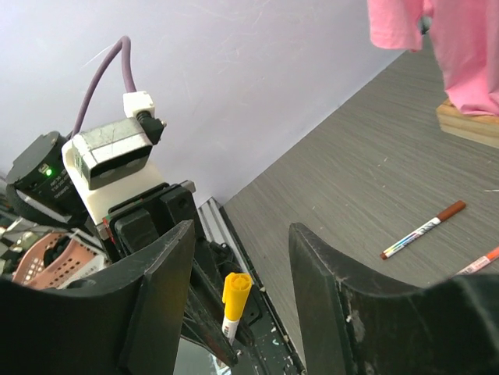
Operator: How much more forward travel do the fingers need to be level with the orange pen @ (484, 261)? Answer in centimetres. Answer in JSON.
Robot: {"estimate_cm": 10}
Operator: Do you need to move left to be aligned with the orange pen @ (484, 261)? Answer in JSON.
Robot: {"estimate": false}
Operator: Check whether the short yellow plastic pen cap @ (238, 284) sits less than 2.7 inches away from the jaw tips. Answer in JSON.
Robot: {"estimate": true}
